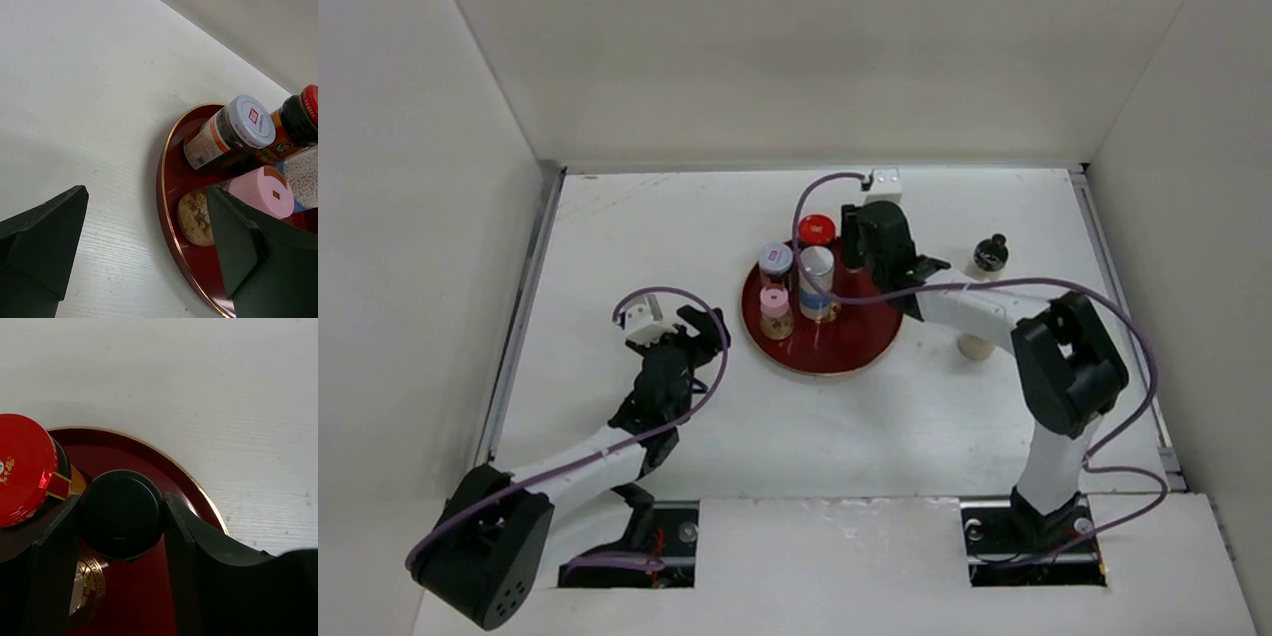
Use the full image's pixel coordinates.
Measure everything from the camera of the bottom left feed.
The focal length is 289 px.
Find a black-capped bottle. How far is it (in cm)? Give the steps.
Location: (120, 514)
Endpoints: (121, 469), (121, 560)
Size in the image = 560 - 469 = 91 px
Actual size ~ 4.1 cm
Depth = focal length * actual size / size in the image = 289 * 4.1 / 91 = 13.0 cm
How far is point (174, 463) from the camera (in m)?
0.264
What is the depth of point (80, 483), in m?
0.222
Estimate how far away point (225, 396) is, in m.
0.308
